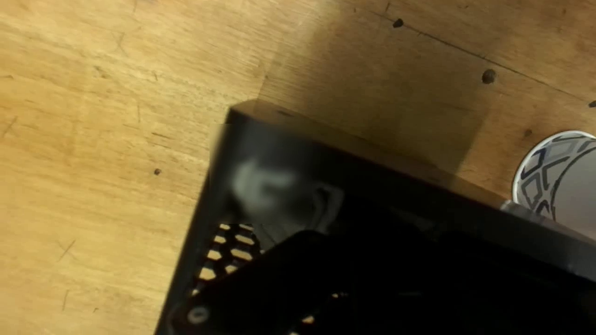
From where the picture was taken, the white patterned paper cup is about 0.211m away.
